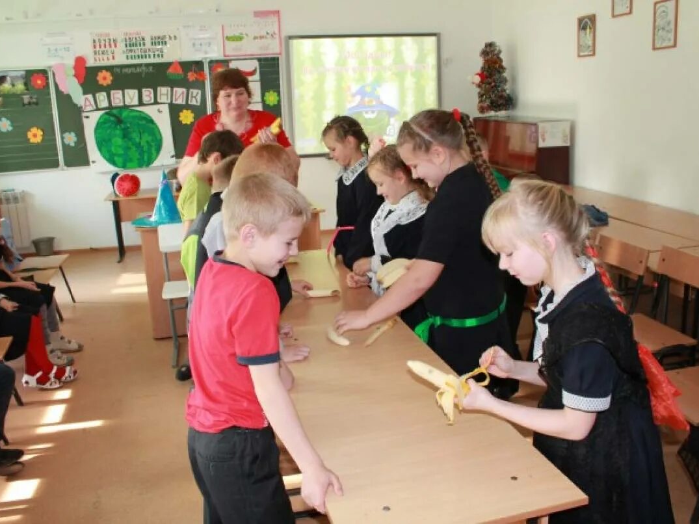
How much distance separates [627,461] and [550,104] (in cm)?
510

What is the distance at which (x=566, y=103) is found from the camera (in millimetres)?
5689

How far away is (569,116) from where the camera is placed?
5635 millimetres

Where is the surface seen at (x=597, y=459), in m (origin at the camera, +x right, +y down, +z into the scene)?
(0.53, 0.43, 1.38)

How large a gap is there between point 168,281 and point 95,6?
3774mm

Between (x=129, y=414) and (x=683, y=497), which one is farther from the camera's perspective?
(x=129, y=414)

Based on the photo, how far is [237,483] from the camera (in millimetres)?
1359

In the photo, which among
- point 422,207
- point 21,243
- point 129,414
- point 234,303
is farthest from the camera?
point 21,243

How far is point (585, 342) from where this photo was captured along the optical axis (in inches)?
49.7

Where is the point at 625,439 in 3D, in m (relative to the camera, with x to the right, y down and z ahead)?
(0.59, 0.38, 1.37)

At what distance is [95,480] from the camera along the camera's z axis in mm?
2747

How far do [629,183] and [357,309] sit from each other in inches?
138

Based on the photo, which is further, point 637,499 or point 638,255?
point 638,255

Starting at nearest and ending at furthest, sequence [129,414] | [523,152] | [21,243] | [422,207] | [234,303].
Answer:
[234,303] < [422,207] < [129,414] < [523,152] < [21,243]

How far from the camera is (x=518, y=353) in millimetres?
3092

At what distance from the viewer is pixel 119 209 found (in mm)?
6104

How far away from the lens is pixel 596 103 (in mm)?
5250

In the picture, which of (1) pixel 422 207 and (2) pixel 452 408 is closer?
(2) pixel 452 408

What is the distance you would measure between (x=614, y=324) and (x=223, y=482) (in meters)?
0.88

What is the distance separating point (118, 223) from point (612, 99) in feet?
15.5

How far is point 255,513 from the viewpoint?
1.38 meters

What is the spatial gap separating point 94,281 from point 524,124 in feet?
13.6

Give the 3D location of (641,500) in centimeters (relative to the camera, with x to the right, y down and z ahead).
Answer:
(63, 52, 139)
